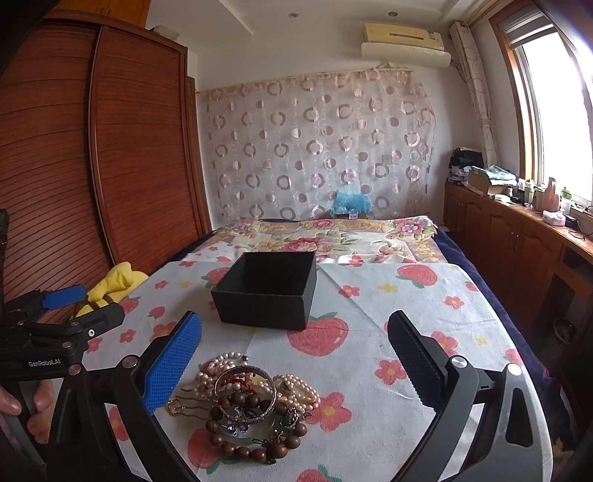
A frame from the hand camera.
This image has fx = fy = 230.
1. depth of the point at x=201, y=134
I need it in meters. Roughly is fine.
Approx. 2.08 meters.
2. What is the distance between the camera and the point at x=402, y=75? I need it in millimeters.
Approx. 1502 millimeters.
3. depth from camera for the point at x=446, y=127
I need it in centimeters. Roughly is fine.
Approx. 162 centimeters.
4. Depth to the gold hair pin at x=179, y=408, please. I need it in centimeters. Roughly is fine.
Approx. 18 centimeters.
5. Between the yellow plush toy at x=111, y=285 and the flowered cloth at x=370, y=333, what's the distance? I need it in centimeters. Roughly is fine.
Approx. 73 centimeters.
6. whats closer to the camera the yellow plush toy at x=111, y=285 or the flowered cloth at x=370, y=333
The flowered cloth.
